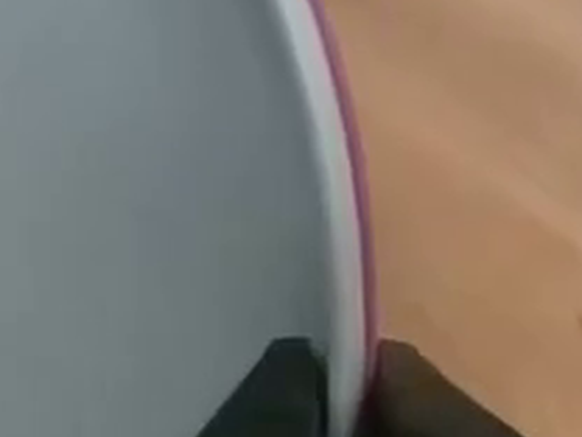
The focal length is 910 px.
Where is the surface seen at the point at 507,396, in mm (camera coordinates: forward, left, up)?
(180, -43, -35)

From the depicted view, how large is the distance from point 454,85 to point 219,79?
0.10 m

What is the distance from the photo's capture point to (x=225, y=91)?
10.9cm

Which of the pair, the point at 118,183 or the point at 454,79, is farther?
the point at 454,79

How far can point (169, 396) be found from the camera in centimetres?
11.9

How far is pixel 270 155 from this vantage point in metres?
0.11

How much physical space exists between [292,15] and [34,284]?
0.05 metres

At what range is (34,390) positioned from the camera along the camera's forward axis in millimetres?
128

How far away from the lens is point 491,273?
0.19 meters

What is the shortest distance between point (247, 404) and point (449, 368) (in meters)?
0.10

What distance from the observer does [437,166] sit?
197 mm

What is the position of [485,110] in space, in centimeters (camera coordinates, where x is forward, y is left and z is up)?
(19.9, -4.2, 2.3)

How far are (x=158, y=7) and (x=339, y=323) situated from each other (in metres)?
0.04

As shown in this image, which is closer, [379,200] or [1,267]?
[1,267]

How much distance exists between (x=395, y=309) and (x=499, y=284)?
0.02 meters

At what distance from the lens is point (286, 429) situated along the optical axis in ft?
0.26

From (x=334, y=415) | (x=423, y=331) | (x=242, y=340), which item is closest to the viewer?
(x=334, y=415)

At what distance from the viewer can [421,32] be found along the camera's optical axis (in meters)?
0.21

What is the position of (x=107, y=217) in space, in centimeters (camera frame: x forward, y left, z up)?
(12.0, 2.4, 0.0)

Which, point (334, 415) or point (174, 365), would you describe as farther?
point (174, 365)

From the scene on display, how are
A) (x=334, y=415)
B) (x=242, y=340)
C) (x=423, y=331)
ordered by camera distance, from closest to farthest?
1. (x=334, y=415)
2. (x=242, y=340)
3. (x=423, y=331)

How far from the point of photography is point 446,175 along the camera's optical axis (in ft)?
0.64
